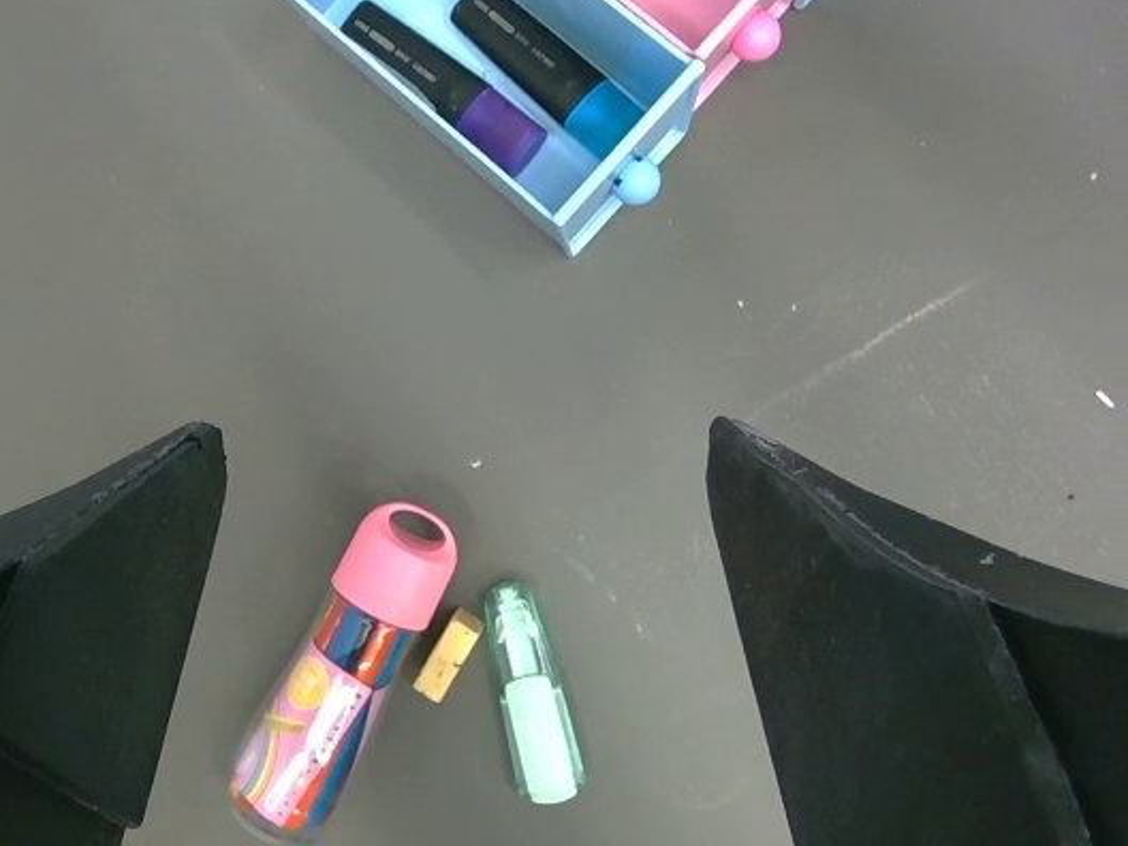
(1) Before I go further, how long is the green highlighter at (545, 755)? [centimeters]
Solution: 8.5 centimetres.
(2) How far off is the small tan scrap at (456, 644) from whoever took this picture? [centimeters]
Solution: The small tan scrap at (456, 644) sits about 33.1 centimetres away.
(3) i need the depth for the green highlighter at (545, 755)
[centimeters]
Solution: About 32.6 centimetres from the camera.
(4) width check, the green highlighter at (545, 755) vs 1 centimetre: is it wider
Write 1 for yes and 0 for no.
Solution: 1
